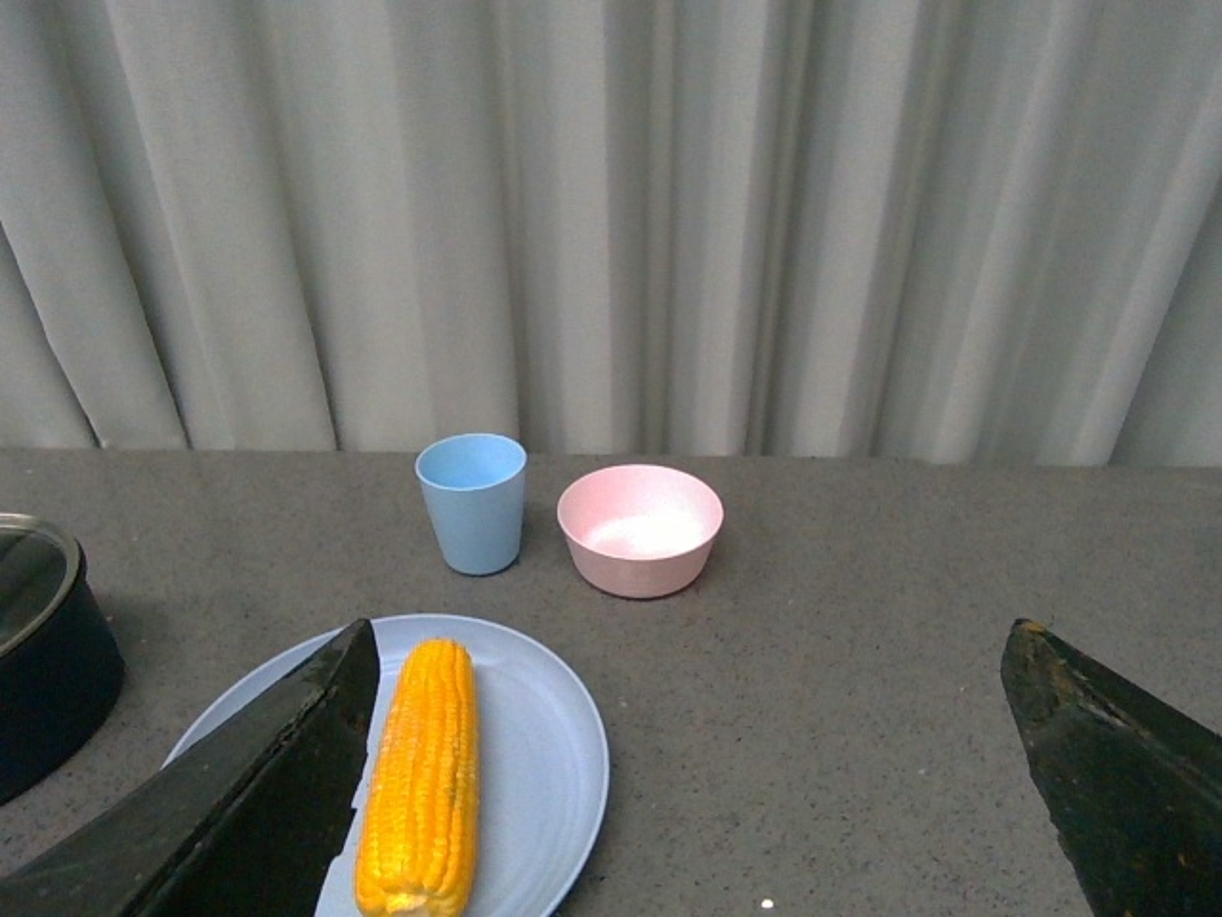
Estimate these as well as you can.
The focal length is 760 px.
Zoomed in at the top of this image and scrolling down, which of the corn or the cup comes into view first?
The cup.
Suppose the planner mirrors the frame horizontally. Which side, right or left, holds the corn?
Right.
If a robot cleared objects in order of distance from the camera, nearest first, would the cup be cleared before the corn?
No.
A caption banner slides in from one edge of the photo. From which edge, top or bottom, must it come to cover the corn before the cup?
Bottom.
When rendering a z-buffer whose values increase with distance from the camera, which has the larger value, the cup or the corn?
The cup.
